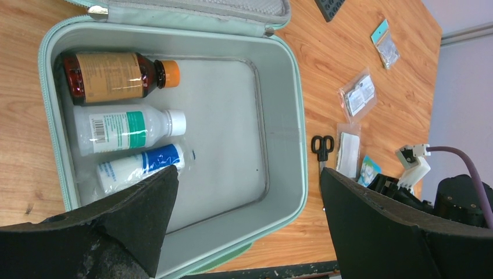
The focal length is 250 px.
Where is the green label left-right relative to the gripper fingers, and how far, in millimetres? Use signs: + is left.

+104

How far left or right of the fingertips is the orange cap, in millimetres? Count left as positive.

+82

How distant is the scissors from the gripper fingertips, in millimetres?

343

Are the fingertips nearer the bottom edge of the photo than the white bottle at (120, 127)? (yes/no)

Yes.

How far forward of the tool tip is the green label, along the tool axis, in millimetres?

73

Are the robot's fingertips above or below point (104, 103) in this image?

Below.

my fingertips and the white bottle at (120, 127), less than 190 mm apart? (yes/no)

Yes.

